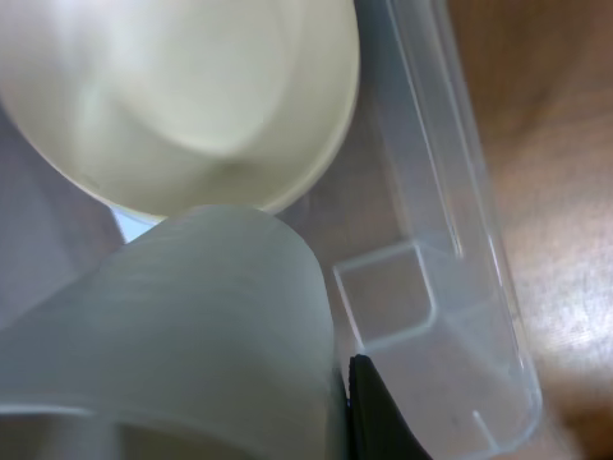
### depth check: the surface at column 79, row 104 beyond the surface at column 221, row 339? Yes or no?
Yes.

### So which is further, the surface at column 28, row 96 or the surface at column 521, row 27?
The surface at column 521, row 27.

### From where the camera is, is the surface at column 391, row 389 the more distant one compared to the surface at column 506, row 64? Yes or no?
Yes.

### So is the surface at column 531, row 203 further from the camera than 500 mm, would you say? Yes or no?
No.

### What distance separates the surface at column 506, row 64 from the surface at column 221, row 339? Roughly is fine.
326 mm.

